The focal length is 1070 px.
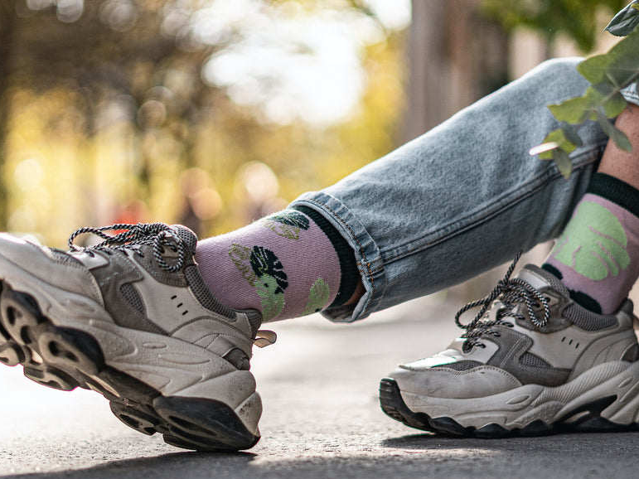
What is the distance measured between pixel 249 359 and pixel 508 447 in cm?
40

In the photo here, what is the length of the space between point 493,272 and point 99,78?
14216 mm

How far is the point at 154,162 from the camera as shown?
101ft

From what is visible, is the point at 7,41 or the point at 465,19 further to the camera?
the point at 7,41

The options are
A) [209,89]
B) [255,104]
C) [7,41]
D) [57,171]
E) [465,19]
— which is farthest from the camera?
[57,171]

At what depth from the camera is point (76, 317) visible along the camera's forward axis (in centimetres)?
141

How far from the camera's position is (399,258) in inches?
66.4

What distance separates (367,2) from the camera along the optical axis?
17.5 metres

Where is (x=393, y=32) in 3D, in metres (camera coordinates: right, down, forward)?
(1.31, -3.68, 19.04)

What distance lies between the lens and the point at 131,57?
21.2 m

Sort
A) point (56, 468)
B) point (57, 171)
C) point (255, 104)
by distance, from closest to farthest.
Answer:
point (56, 468)
point (255, 104)
point (57, 171)

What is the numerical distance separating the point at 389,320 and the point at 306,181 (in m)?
40.4

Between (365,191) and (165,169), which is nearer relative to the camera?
(365,191)

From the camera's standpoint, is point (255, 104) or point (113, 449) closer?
point (113, 449)

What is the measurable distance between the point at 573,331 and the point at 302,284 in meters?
0.45

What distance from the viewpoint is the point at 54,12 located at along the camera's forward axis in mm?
17884

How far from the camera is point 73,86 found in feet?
71.2

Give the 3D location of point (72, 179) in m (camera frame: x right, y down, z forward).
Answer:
(-10.15, -2.47, 43.82)

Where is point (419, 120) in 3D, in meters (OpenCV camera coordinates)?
(1.22, -1.45, 13.04)

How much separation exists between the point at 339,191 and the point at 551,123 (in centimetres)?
38

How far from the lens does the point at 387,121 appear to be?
30.9 m

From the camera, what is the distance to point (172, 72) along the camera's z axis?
78.2 feet

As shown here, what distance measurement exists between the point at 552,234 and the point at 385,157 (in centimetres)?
33
